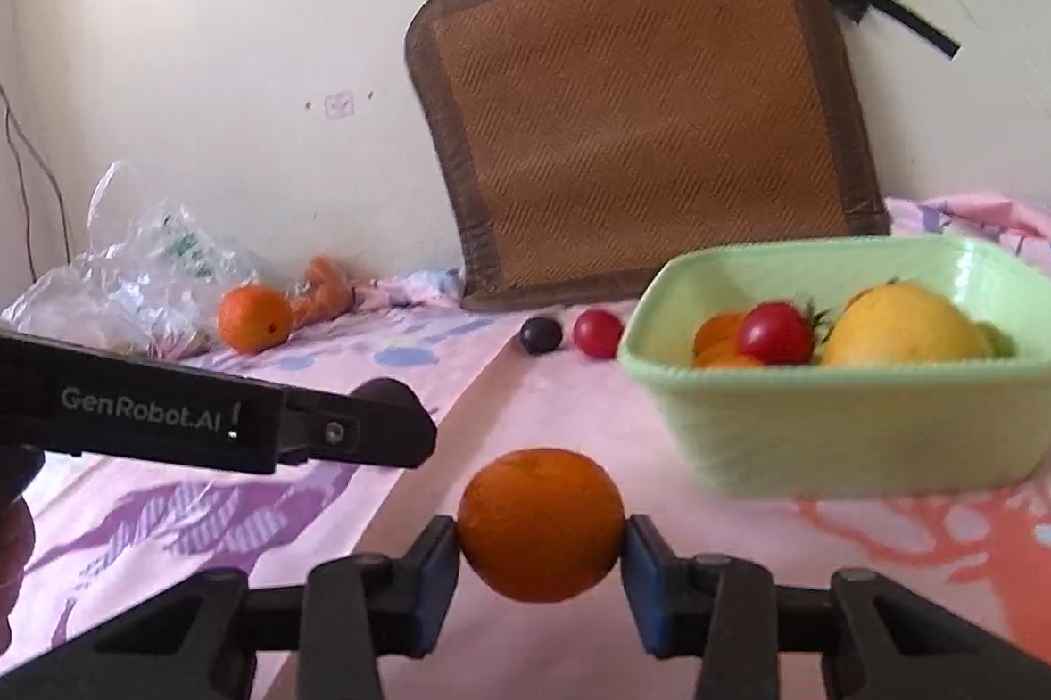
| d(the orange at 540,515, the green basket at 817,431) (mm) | 106 |
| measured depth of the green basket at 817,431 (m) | 0.19 |
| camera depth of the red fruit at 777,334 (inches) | 9 |
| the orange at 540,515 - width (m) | 0.03 |
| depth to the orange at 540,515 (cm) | 12 |
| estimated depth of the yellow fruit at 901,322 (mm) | 186 |
